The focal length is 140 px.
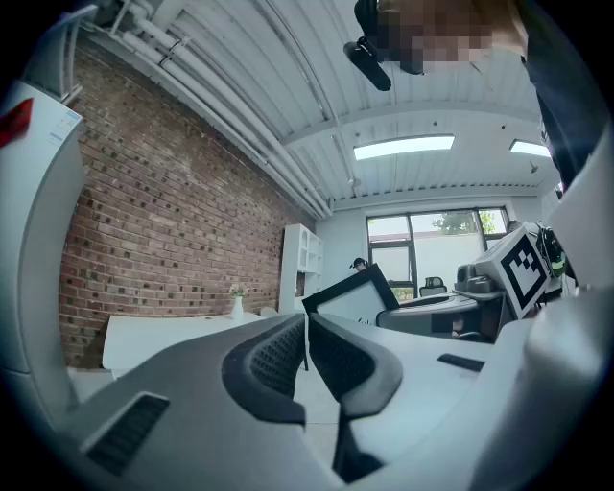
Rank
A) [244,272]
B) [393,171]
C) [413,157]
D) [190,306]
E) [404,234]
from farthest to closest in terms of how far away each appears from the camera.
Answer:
[404,234] → [393,171] → [413,157] → [244,272] → [190,306]

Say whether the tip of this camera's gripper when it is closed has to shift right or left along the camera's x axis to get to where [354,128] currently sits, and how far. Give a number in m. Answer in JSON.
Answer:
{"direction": "right", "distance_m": 0.564}

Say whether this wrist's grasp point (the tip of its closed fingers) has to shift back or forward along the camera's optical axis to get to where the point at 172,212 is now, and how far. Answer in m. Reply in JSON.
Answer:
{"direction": "forward", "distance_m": 0.786}

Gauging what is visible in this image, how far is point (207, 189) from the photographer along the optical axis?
3.867 ft

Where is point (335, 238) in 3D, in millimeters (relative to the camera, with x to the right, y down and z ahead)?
(626, -117, 3156)

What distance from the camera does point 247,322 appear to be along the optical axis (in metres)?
1.088

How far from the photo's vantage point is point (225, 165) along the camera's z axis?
135.0 cm

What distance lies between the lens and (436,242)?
8.513 feet

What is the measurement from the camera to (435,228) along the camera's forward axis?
266.2 centimetres

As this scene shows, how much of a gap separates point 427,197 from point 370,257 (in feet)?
5.977

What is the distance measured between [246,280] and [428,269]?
3.451 meters

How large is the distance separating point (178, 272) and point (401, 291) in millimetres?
3652

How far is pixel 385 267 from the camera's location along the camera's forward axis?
9.872 feet

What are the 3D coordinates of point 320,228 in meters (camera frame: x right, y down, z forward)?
(0.324, -0.345, 3.324)

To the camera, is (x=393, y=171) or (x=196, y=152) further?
(x=393, y=171)

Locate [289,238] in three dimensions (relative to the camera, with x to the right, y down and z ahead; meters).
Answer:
(-0.262, -0.079, 2.140)

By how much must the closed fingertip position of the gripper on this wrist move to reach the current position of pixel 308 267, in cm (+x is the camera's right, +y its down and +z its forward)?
(1.7, 32.5, 220.1)

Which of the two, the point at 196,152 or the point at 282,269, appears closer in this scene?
the point at 196,152

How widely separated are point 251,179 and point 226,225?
720 millimetres

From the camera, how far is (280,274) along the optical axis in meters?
2.168

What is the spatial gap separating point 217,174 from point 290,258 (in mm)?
1391

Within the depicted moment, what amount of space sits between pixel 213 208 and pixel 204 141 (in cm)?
70.6

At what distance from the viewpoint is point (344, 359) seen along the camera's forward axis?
0.062 meters

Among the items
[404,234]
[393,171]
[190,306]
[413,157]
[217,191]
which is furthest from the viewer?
[404,234]

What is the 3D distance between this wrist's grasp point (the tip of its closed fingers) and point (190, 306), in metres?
1.395

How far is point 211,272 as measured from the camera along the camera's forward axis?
3.933 ft

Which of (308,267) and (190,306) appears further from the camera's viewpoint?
(308,267)
